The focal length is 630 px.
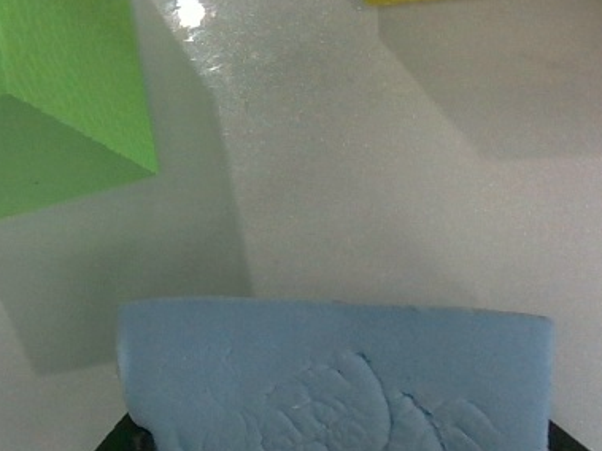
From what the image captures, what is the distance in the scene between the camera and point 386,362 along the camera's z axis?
81mm

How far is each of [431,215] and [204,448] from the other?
89 mm

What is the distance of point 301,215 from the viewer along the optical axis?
0.158 m

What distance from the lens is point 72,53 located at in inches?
4.92

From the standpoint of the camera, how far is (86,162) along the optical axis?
5.47 inches

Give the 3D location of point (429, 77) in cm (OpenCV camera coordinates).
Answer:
(3.1, -3.5, 15.7)

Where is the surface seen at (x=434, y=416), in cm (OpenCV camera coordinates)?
(1.7, 2.4, 7.9)

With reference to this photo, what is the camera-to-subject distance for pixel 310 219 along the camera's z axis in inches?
6.18

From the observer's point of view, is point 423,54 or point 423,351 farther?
point 423,54

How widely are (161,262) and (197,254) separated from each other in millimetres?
10

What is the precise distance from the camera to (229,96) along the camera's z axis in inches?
6.49

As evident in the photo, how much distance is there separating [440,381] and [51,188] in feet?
0.361

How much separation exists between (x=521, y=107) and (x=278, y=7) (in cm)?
6.5

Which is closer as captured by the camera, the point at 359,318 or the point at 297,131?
the point at 359,318

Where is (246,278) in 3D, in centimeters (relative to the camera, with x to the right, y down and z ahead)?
(-1.4, 1.3, 15.7)

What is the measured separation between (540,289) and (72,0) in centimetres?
11.9

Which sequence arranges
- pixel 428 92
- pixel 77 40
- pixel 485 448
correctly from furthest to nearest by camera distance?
pixel 428 92 > pixel 77 40 > pixel 485 448

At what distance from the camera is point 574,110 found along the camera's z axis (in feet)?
0.493

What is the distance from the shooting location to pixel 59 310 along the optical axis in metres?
0.164

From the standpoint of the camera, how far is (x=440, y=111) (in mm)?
155

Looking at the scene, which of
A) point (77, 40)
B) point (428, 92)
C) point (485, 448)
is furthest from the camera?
point (428, 92)

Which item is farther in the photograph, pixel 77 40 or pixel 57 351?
pixel 57 351

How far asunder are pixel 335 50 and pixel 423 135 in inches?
1.22
